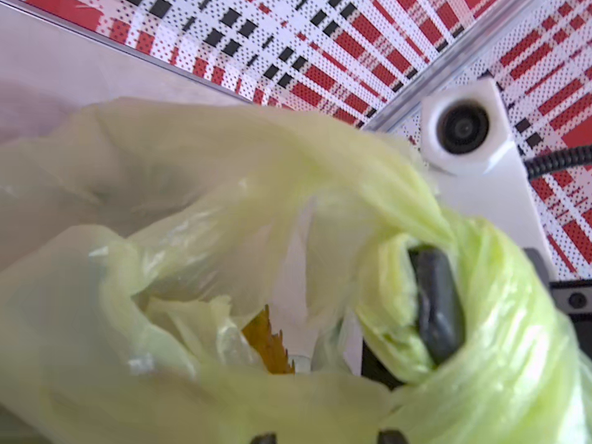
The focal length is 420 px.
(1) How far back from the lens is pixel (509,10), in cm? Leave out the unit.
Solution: 69.9
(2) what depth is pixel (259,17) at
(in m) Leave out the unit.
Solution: 0.552
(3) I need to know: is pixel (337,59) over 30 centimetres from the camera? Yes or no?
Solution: yes
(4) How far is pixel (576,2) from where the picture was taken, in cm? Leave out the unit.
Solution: 66.0
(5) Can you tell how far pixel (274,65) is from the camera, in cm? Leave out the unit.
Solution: 63.4
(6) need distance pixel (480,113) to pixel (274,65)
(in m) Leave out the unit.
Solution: 0.510
